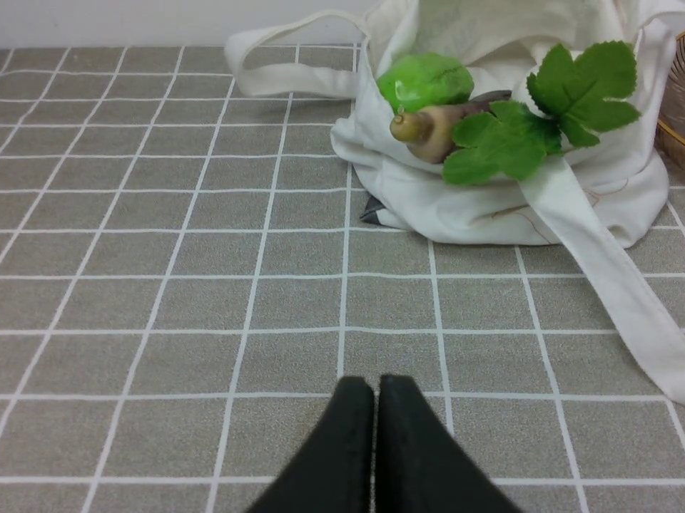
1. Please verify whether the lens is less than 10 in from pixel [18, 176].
no
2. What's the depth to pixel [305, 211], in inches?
~14.9 in
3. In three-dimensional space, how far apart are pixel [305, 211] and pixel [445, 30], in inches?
~6.4 in
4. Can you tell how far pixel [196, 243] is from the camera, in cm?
~35.9 cm
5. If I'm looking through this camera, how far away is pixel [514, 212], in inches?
~12.7 in
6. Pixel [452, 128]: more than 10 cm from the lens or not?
yes
